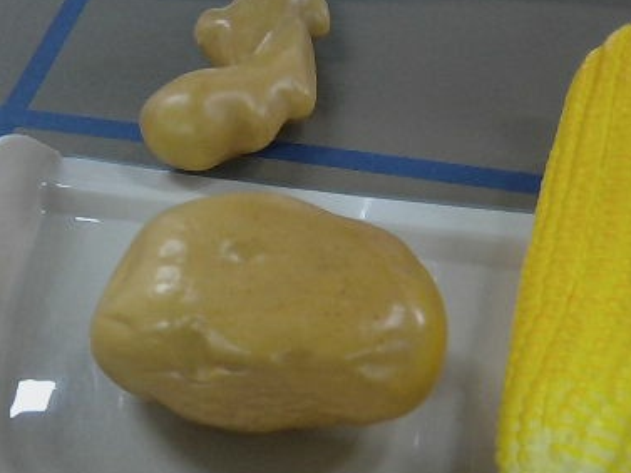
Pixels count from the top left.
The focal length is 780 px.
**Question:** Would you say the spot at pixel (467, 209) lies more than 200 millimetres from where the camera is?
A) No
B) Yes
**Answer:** B

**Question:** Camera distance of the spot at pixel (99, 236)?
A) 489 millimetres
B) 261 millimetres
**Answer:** B

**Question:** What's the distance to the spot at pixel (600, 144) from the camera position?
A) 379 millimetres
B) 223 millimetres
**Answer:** B

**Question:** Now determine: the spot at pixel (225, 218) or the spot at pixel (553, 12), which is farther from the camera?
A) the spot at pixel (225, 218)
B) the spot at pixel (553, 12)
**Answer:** B

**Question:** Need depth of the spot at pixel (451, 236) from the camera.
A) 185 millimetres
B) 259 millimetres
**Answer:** B

